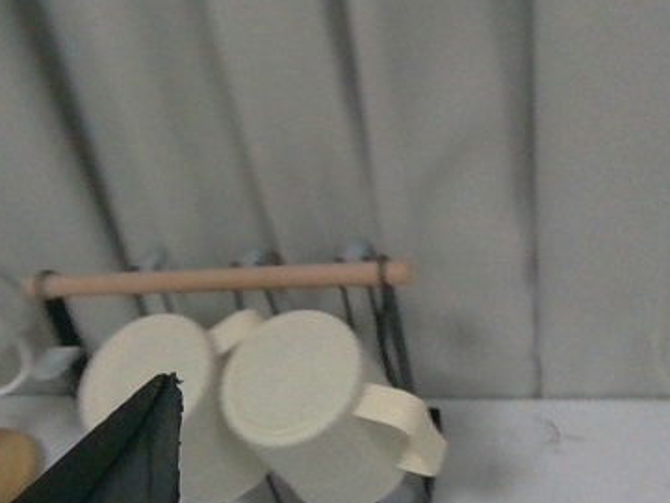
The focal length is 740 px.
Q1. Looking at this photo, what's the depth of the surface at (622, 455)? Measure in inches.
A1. 18.9 in

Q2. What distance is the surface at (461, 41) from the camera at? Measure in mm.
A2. 379 mm

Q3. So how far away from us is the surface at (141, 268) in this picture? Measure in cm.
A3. 50.4 cm

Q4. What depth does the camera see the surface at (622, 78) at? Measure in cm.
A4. 36.4 cm

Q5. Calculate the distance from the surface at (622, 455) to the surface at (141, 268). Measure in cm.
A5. 34.2 cm

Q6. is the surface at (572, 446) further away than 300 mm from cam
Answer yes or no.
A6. yes

